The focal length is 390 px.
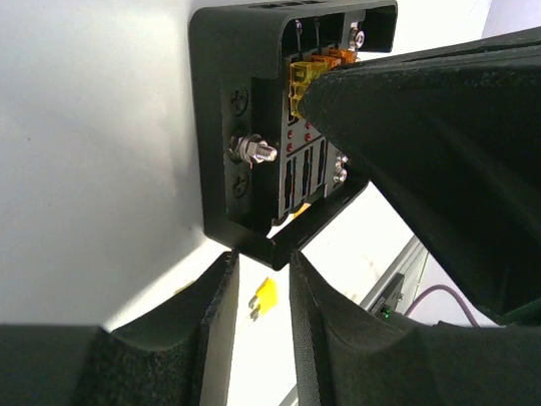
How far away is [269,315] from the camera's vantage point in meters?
0.236

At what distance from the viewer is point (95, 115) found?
3.98 inches

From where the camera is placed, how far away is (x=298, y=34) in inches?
4.87

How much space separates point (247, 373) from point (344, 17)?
199mm

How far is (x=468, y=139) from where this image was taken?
106 mm

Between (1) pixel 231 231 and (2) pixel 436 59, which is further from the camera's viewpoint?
(1) pixel 231 231

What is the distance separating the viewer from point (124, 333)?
73 mm

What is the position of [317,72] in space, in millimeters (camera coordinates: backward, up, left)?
(-125, 41, -15)

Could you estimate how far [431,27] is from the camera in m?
0.327

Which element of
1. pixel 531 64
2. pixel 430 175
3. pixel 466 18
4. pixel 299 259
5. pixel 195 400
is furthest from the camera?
pixel 466 18

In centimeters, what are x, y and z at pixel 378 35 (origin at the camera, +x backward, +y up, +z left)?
(-17.4, 7.4, -4.7)

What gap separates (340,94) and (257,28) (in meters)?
0.030

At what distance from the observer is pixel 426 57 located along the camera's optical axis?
0.114 meters

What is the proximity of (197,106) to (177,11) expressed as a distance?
0.029m

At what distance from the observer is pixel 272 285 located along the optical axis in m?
0.221

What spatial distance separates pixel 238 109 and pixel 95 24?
4.9 cm

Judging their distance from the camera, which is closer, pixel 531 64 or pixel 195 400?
pixel 195 400

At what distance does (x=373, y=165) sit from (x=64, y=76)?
0.086m

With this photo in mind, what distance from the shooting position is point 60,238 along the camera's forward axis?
0.104 metres

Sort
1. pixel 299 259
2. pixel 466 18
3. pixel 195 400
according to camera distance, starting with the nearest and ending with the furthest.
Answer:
pixel 195 400
pixel 299 259
pixel 466 18

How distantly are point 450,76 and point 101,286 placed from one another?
11.7 cm

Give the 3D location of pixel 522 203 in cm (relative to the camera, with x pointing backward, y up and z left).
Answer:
(-10.2, 0.0, -6.5)
